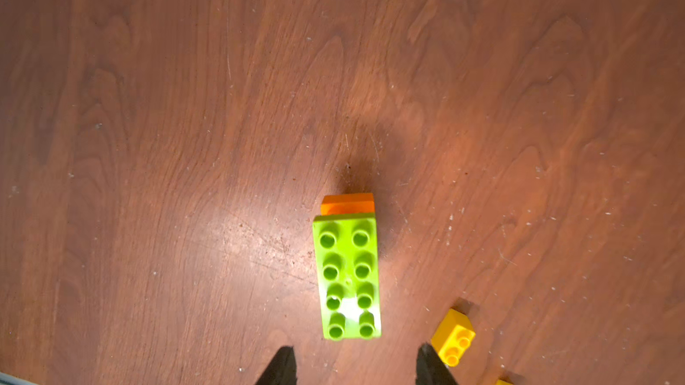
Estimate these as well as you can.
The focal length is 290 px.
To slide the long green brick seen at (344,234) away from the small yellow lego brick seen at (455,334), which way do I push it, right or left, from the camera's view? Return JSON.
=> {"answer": "left"}
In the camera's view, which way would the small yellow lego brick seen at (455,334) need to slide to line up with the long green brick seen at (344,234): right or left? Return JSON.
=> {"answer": "left"}
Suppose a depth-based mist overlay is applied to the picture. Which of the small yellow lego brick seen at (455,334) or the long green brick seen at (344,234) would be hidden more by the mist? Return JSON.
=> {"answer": "the small yellow lego brick"}
